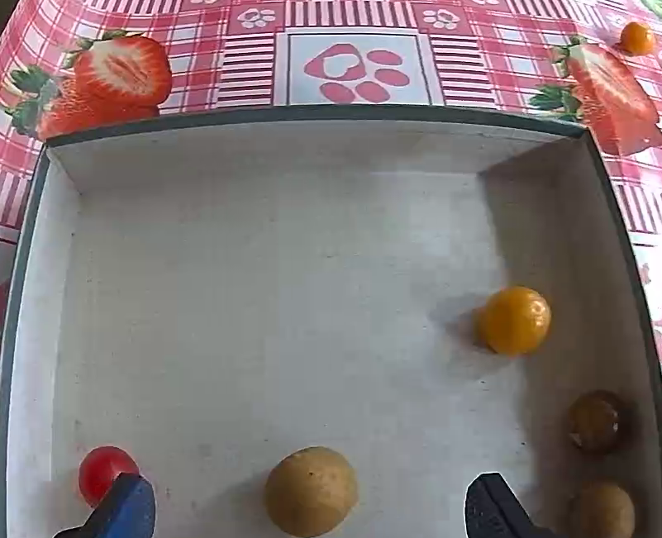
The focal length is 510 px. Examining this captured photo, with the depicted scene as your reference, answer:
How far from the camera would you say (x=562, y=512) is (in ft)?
0.48

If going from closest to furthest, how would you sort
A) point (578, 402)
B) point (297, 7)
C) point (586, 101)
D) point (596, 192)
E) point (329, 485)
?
point (329, 485) < point (578, 402) < point (596, 192) < point (586, 101) < point (297, 7)

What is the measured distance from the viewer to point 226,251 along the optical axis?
7.30 inches

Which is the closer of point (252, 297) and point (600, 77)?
point (252, 297)

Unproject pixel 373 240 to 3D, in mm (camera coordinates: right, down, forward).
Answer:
(16, -11, 189)

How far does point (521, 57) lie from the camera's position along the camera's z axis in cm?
24.3

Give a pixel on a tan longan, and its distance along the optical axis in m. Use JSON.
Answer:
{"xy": [311, 493], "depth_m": 0.130}

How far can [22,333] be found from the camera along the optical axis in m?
0.14

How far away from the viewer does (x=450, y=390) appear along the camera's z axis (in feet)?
0.54

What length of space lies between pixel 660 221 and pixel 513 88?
0.09 m

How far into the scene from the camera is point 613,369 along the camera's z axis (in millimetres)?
161

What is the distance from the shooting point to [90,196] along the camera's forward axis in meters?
0.19

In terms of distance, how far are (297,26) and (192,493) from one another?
0.22 meters

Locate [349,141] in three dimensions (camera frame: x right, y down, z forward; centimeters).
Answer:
(0.7, -4.8, 18.8)

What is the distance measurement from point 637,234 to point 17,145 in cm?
27.2

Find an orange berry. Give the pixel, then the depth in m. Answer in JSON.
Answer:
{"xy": [513, 320], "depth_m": 0.158}

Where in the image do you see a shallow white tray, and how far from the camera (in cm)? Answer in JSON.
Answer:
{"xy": [297, 145], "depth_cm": 18.7}

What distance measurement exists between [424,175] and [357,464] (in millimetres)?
115

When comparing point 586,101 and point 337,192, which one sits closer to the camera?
point 337,192

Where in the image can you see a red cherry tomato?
(107, 471)

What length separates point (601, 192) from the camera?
17.1 centimetres
